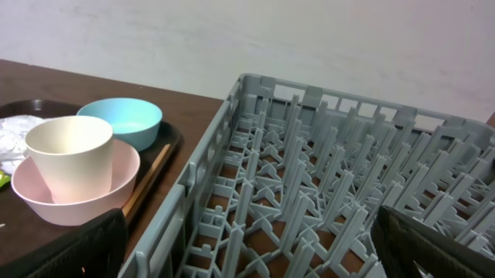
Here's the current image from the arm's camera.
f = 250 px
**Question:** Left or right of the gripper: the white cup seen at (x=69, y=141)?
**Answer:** Left.

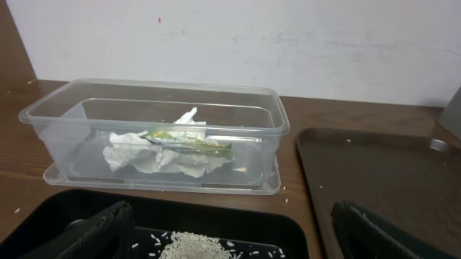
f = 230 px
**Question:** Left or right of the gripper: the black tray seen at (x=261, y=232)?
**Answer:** Right.

